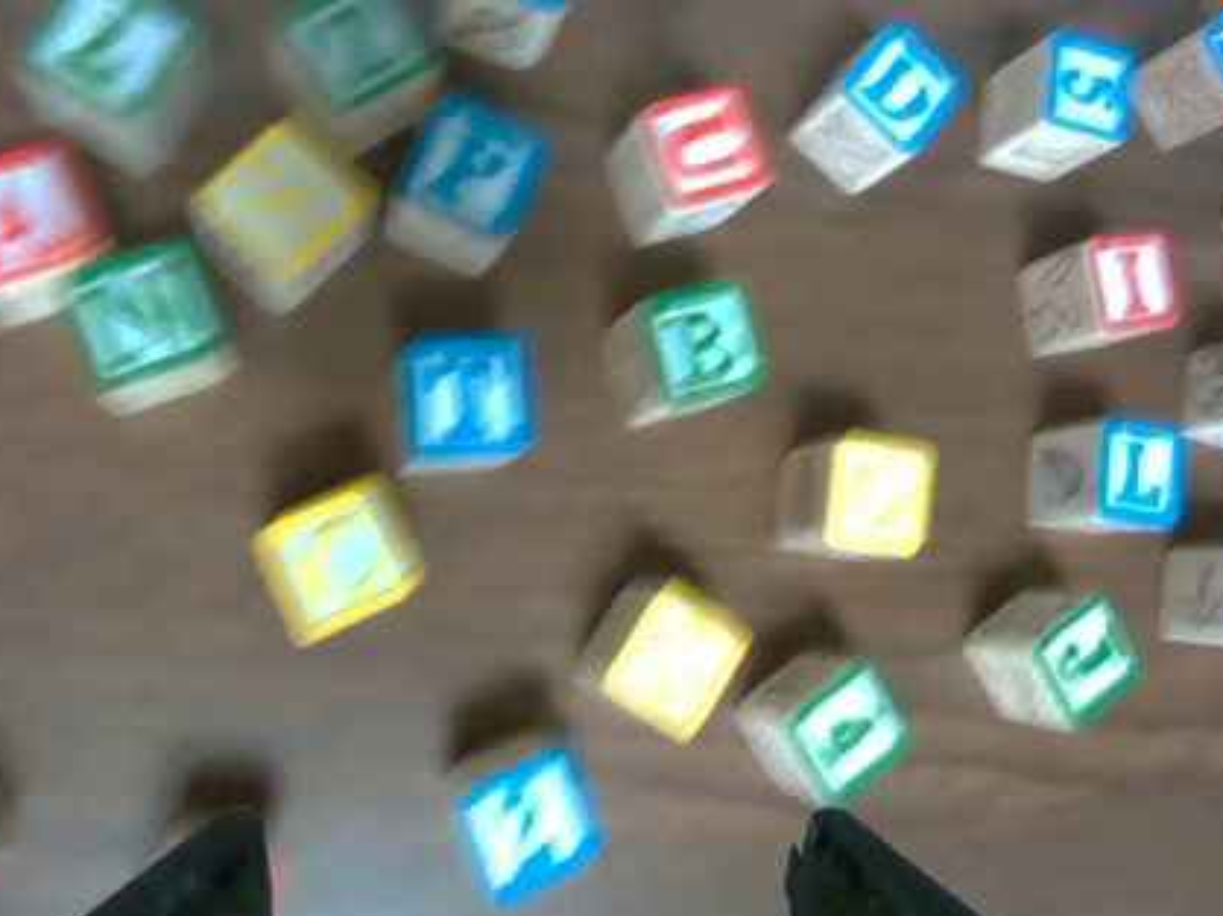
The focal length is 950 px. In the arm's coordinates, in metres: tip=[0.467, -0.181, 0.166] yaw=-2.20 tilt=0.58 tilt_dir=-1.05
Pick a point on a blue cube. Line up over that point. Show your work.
Blue cube: at (469, 376)
Spot straight below the gripper: (361, 691)
Offset right in the picture ≈ 0.022 m
Offset up in the picture ≈ 0.082 m
Picture right, in the arm's axes = (cos(yaw), sin(yaw)) = (cos(-2.20), sin(-2.20)) = (-0.589, -0.808)
Picture up, in the arm's axes = (-sin(yaw), cos(yaw)) = (0.808, -0.589)
Move = offset right · picture right + offset up · picture up = 0.022 · (-0.589, -0.808) + 0.082 · (0.808, -0.589) = (0.053, -0.066) m
Goal = tip + move = (0.467, -0.181) + (0.053, -0.066) = (0.520, -0.247) m
Length of the move = √(0.053² + (-0.066)²) = 0.085 m
Lined up before moving (within 0.02 m)? 0.085 ≥ 0.02, so no
